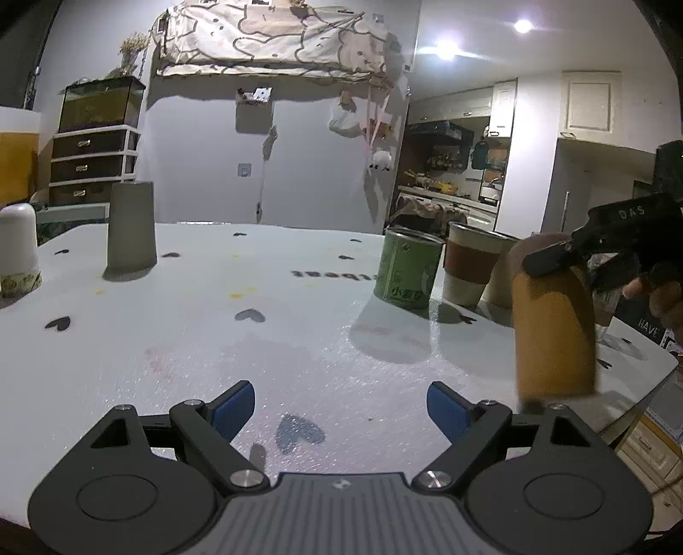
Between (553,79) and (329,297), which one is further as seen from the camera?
(553,79)

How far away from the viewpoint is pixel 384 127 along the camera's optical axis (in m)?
1.195

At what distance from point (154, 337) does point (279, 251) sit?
0.314 meters

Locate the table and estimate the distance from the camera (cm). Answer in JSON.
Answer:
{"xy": [299, 325], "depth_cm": 28.0}

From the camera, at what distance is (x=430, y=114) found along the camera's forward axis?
2.726 m

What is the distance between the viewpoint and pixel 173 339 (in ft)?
0.729

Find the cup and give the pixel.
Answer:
[552, 325]

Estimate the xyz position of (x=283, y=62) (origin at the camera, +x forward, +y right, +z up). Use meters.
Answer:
(0.940, -0.221, 0.963)

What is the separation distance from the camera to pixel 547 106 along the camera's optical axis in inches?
53.86

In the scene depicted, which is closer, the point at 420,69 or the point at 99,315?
the point at 99,315

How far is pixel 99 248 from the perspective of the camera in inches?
15.80

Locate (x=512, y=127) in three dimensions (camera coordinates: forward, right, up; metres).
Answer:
(1.729, 1.221, 1.293)

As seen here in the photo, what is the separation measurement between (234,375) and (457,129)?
10.704 feet

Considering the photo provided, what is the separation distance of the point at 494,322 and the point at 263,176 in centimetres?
110.2

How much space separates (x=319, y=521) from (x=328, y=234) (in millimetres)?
671

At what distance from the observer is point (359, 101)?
3.676ft

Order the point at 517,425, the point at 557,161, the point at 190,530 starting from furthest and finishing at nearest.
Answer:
1. the point at 557,161
2. the point at 517,425
3. the point at 190,530

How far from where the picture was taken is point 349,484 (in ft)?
0.192

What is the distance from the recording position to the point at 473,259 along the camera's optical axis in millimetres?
368
